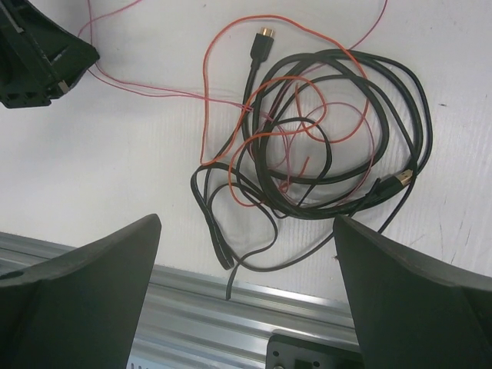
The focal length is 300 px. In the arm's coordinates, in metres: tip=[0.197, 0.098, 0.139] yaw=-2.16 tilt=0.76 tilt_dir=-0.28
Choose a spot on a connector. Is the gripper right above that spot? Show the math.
Connector: pixel (264, 40)
Going straight down, the gripper lands at: (287, 179)
Gap right in the image: about -0.021 m
Gap up in the image: about 0.118 m
Image right, in the arm's axes = (cos(yaw), sin(yaw)) = (cos(-2.16), sin(-2.16)) = (-0.556, -0.831)
Image up, in the arm's axes = (-sin(yaw), cos(yaw)) = (0.831, -0.556)
Move = gap right * image right + gap up * image up = -0.021 * (-0.556, -0.831) + 0.118 * (0.831, -0.556) = (0.110, -0.048) m
Goal = tip + move = (0.197, 0.098) + (0.110, -0.048) = (0.307, 0.050) m
Length of the move = sqrt(0.110^2 + (-0.048)^2) = 0.120 m
Lined up (within 0.02 m)? 0.120 >= 0.02, so no
